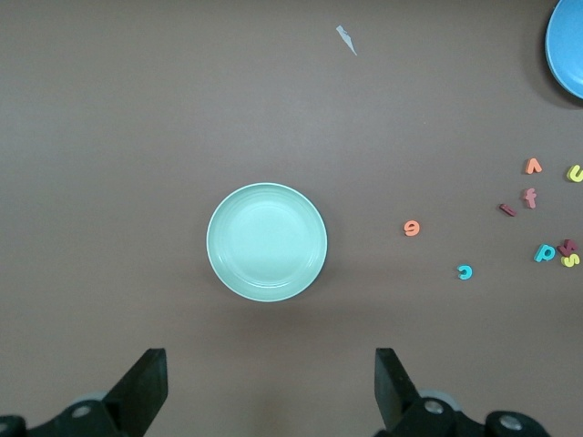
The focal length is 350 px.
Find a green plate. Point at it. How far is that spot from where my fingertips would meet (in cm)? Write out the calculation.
Where the fingertips would meet: at (272, 355), depth ≈ 16.4 cm
Green plate: at (266, 234), depth ≈ 59.3 cm
Forward = object depth - fingertip depth = 59.3 - 16.4 = 42.9 cm
Right of the fingertips ≈ -3.6 cm
Down from the fingertips ≈ -4.2 cm
Distance = sqrt(forward^2 + right^2 + down^2) = sqrt(42.9^2 + (-3.6)^2 + (-4.2)^2) = 43.3 cm
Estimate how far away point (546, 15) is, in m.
0.55
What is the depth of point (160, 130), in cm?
58.4
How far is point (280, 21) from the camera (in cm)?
56.0
